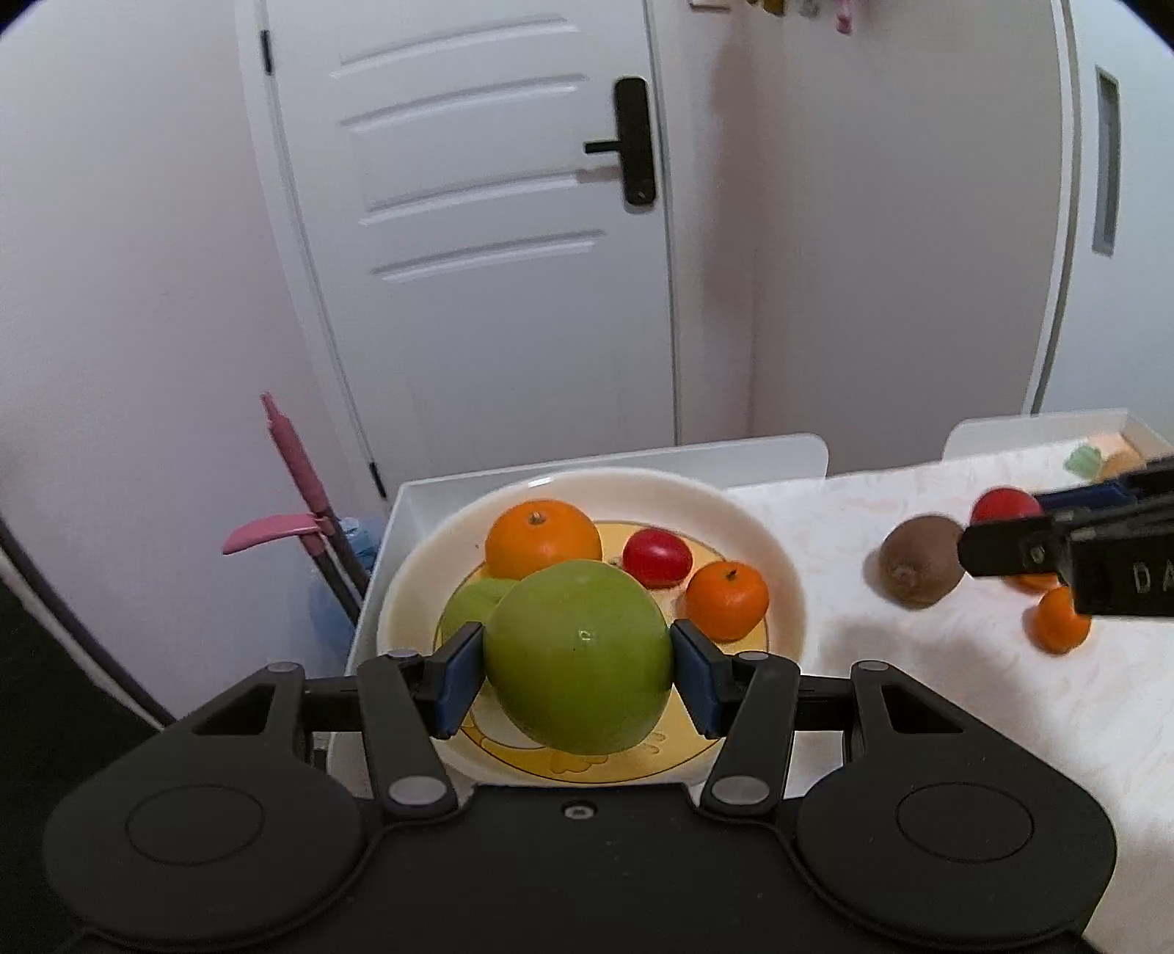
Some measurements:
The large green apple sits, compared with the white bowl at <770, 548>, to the left in the photo.
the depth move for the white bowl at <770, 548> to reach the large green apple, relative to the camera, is closer
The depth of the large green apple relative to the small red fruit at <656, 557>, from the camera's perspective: closer.
